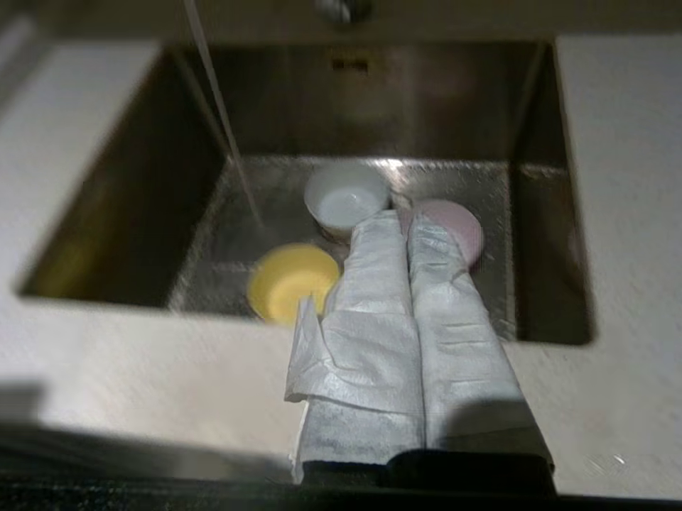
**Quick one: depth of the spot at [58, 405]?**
14.3 in

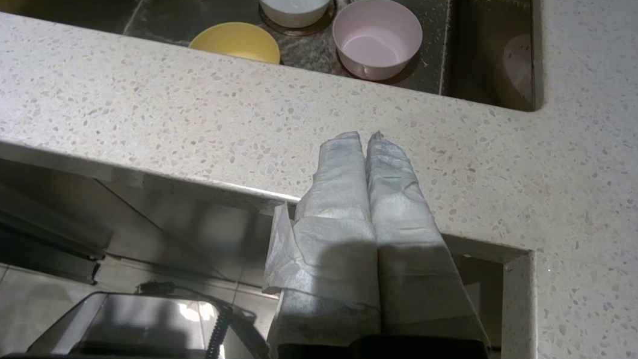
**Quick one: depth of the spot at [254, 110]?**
10.4 in

